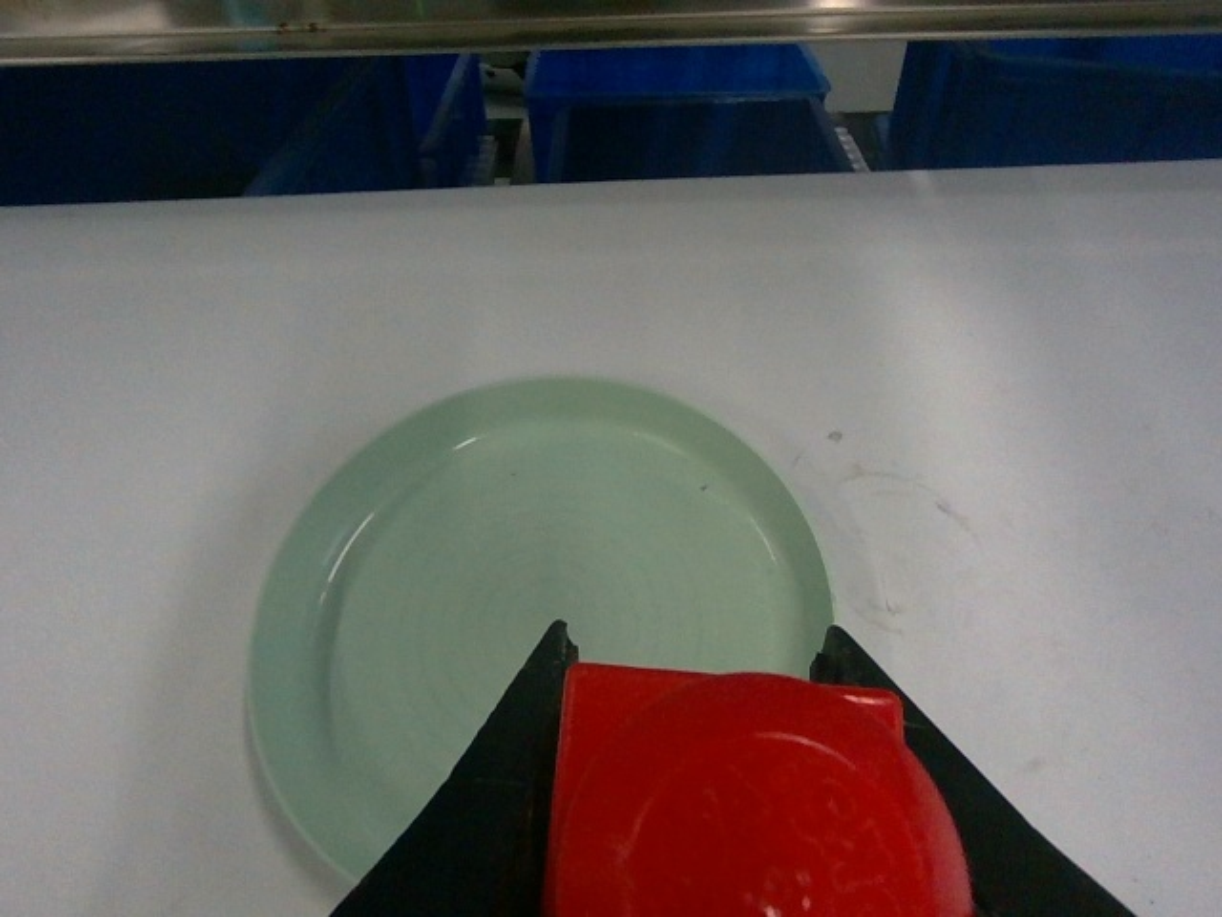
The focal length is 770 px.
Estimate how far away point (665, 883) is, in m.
0.055
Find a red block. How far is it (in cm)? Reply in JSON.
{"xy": [736, 793], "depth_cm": 5.8}
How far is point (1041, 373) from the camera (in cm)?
32.4
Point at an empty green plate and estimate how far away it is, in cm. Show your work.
Pixel: (545, 574)
Endpoints: (248, 707), (772, 470)
Span in pixels = sqrt((772 - 248)^2 + (707 - 470)^2) = 575 px
Real span ≈ 18.5 cm
Depth = focal length * real span / span in pixels = 770 * 18.5 / 575 = 24.8 cm
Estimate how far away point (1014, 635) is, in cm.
25.6
